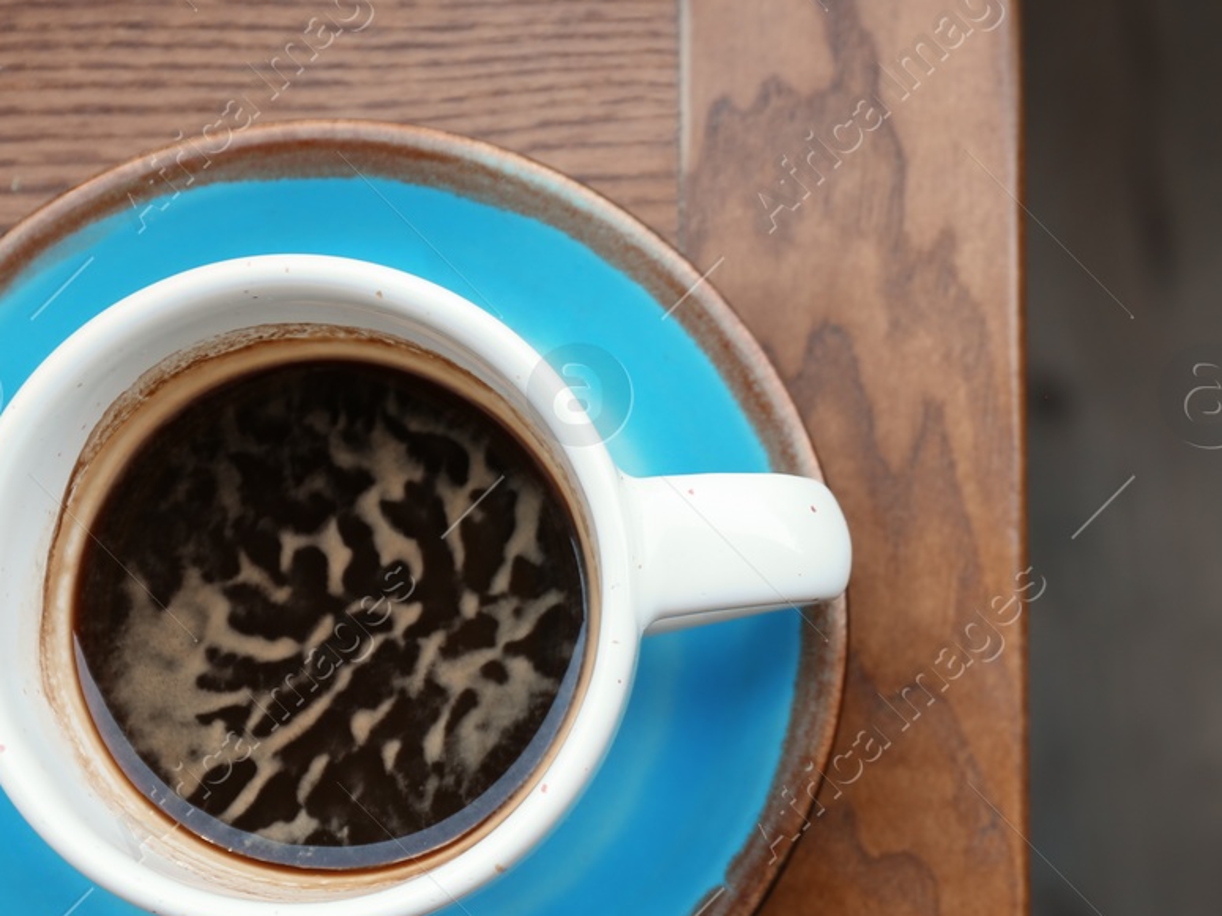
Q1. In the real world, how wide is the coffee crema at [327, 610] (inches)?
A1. 2.9 inches

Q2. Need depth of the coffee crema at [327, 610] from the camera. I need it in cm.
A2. 30.0 centimetres

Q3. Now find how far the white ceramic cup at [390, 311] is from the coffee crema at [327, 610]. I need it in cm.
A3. 4.8 centimetres

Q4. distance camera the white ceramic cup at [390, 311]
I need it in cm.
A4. 27.5 centimetres

